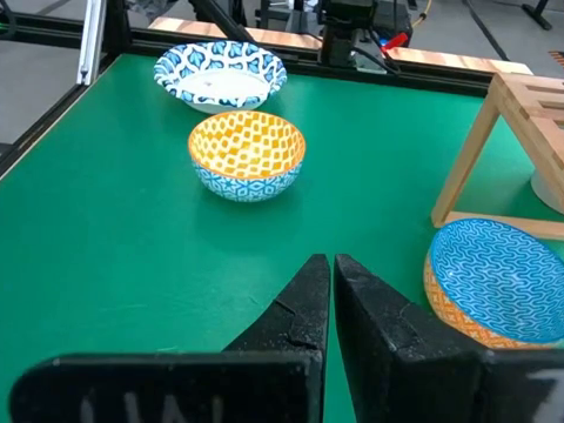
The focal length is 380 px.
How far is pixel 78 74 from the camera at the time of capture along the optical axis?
57.6cm

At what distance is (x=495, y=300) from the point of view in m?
0.315

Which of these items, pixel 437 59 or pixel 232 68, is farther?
pixel 437 59

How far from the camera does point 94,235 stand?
1.212 ft

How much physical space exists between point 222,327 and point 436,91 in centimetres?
55.9

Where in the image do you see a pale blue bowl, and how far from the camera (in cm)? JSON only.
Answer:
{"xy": [505, 282], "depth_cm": 32.6}

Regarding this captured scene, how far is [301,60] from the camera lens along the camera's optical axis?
681mm

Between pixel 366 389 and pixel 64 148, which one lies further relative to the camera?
pixel 64 148

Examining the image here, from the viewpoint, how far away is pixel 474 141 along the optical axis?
33.8 cm

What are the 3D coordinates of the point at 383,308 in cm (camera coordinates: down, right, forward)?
(1.8, 1.9, 7.1)

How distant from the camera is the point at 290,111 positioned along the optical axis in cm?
56.7

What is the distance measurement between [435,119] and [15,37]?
2.301 feet

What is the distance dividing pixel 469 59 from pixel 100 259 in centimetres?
77.6

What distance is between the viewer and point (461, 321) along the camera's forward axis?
0.267 metres

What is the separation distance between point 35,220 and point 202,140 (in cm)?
17.7

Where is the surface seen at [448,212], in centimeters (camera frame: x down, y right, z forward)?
(0.1, 17.4, 39.2)

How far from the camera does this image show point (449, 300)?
0.888 feet

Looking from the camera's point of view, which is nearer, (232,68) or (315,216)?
(315,216)
